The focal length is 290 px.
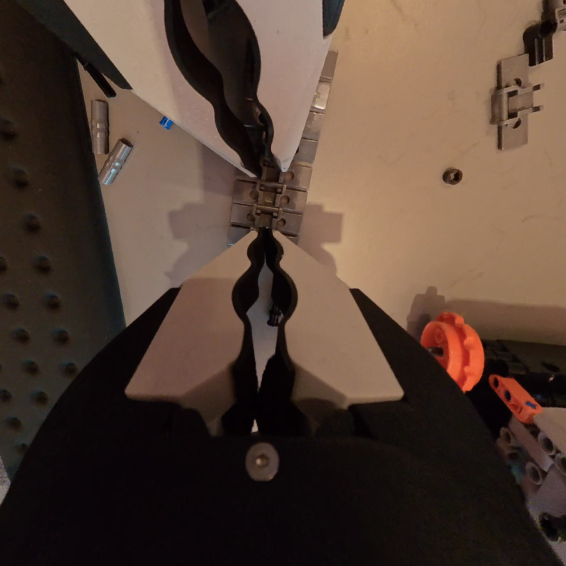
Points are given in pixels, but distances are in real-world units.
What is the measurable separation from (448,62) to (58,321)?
236 mm

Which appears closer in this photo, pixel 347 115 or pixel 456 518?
pixel 456 518

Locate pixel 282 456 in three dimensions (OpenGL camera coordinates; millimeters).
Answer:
(0, -30, -54)

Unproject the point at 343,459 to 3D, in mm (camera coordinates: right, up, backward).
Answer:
(10, -30, -53)

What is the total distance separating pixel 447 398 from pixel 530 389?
118mm

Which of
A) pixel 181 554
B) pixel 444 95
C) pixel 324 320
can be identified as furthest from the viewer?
pixel 444 95

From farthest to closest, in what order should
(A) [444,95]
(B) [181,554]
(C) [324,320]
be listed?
1. (A) [444,95]
2. (C) [324,320]
3. (B) [181,554]

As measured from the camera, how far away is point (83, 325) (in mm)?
161

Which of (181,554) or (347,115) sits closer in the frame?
(181,554)

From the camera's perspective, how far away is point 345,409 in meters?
0.066

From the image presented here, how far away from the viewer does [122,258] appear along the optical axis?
0.541ft

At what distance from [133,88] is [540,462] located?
0.205m

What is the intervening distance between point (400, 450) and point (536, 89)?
16.2 cm

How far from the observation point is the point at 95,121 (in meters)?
0.131

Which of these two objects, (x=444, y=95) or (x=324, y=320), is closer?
(x=324, y=320)

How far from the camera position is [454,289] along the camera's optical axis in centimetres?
17.1

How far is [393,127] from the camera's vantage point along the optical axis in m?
0.139

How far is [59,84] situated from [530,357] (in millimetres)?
259

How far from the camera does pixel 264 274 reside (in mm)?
168

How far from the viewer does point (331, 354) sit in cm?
7.6

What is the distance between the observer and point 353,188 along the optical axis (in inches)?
5.91

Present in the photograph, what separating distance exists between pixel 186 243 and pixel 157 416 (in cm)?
11.7

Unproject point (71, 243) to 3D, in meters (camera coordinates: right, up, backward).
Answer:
(-0.110, 0.021, -0.144)
